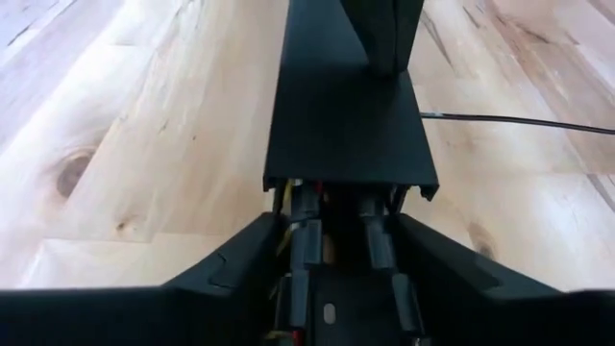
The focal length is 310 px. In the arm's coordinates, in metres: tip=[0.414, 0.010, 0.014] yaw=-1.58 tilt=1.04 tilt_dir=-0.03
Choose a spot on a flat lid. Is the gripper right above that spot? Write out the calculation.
Flat lid: at (351, 115)
Where the gripper would land: (338, 230)
Gap right in the picture: about 0.004 m
Gap up in the picture: about 0.031 m
Picture right, in the arm's axes = (cos(yaw), sin(yaw)) = (cos(-1.58), sin(-1.58)) = (-0.009, -1.000)
Picture up, in the arm's axes = (-sin(yaw), cos(yaw)) = (1.000, -0.009)
Move = gap right * picture right + gap up * picture up = 0.004 * (-0.009, -1.000) + 0.031 * (1.000, -0.009) = (0.031, -0.004) m
Goal = tip + move = (0.414, 0.010) + (0.031, -0.004) = (0.445, 0.006) m
Distance to move = sqrt(0.031^2 + (-0.004)^2) = 0.031 m
Lined up (within 0.02 m)? 0.031 >= 0.02, so no
